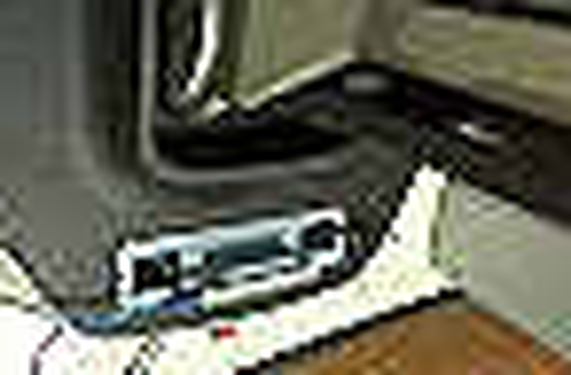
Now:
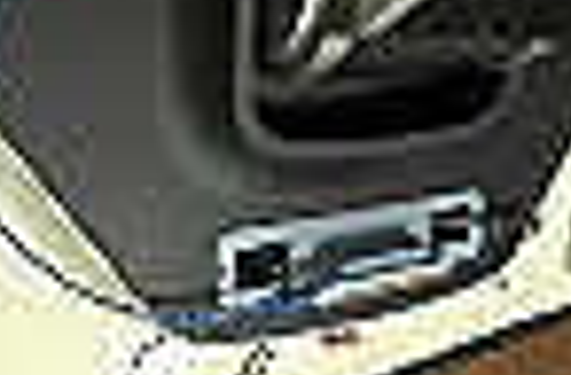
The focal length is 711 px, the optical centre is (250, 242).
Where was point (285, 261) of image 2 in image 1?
[177, 267]
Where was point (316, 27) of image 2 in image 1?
[206, 87]
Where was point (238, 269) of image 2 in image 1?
[136, 275]
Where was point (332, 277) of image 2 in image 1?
[214, 283]
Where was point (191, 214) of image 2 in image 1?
[95, 228]
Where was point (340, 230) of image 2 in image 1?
[225, 241]
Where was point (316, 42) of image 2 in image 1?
[207, 96]
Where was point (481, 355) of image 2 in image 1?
[351, 341]
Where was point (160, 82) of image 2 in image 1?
[71, 116]
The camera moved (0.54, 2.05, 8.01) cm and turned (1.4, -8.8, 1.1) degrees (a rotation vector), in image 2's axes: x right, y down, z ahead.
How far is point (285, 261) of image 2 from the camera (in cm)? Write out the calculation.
Same point in image 1: (177, 267)
Lens distortion: small
With the camera's turn undone = (177, 267) rotated by (-1.4, 8.8, -1.1) degrees = (287, 285)
Shift in y = 285 - 261 = 24 px
Pixels from centre = 285 - 242 = 43 px
Depth = (focal length × move down - pixels from centre × move ahead) / shift = (711 × 2.05 - 43 × 8.01) / 24 = (1457.55 - 344.43) / 24 = 1113.12 / 24 = 46.4 cm
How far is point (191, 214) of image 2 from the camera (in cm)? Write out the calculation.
Same point in image 1: (95, 228)
Lens distortion: small
With the camera's turn undone = (95, 228) rotated by (-1.4, 8.8, -1.1) degrees = (206, 247)
Shift in y = 247 - 214 = 33 px
Pixels from centre = 247 - 242 = 5 px
Depth = (focal length × move down - pixels from centre × move ahead) / shift = (711 × 2.05 - 5 × 8.01) / 33 = (1457.55 - 40.05) / 33 = 1417.5 / 33 = 43.0 cm
